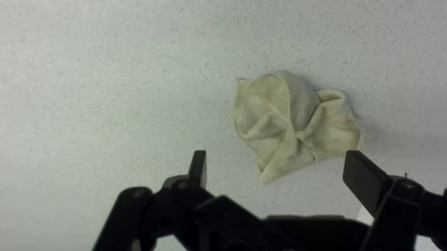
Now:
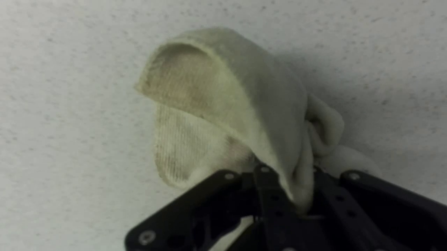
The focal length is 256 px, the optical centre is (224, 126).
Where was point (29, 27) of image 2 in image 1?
[160, 64]
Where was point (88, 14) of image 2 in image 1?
[188, 61]
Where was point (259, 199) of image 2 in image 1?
on the gripper
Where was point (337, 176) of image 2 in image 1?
on the gripper
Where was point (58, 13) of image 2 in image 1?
[175, 59]
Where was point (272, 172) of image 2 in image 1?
on the gripper
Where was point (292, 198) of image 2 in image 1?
on the gripper
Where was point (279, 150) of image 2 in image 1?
moved
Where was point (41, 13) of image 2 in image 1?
[167, 58]
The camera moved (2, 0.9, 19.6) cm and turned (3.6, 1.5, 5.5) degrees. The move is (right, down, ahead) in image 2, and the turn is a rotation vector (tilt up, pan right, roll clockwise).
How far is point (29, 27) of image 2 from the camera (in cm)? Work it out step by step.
Match in image 1: (160, 64)
Lens distortion: small
Corrected for the turn = (160, 64) rotated by (-3.6, -1.5, -5.5) degrees = (149, 87)
Disparity in x = 149 - 29 = 120 px
Pixels from centre = 149 - 224 = -75 px
Depth = (focal length * move right - pixels from centre * move ahead) / disparity = (256 * 2 - (-75) * 19.6) / 120 = (512 - (-1470)) / 120 = 1982 / 120 = 16.5 cm
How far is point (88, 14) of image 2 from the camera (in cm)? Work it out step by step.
Match in image 1: (188, 61)
Lens distortion: small
Corrected for the turn = (188, 61) rotated by (-3.6, -1.5, -5.5) degrees = (176, 82)
Disparity in x = 176 - 88 = 88 px
Pixels from centre = 176 - 224 = -48 px
Depth = (focal length * move right - pixels from centre * move ahead) / disparity = (256 * 2 - (-48) * 19.6) / 88 = (512 - (-940.8)) / 88 = 1452.8 / 88 = 16.5 cm
